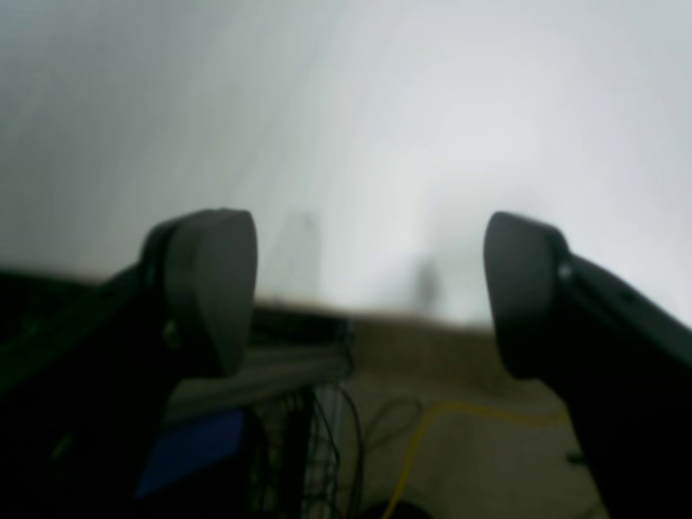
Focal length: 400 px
The camera's distance to point (688, 132) comes out to 16 centimetres.
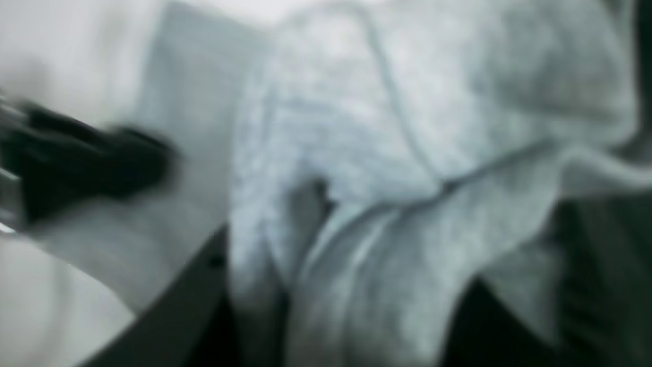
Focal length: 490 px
The camera's distance to point (50, 105) comes out to 39 centimetres.
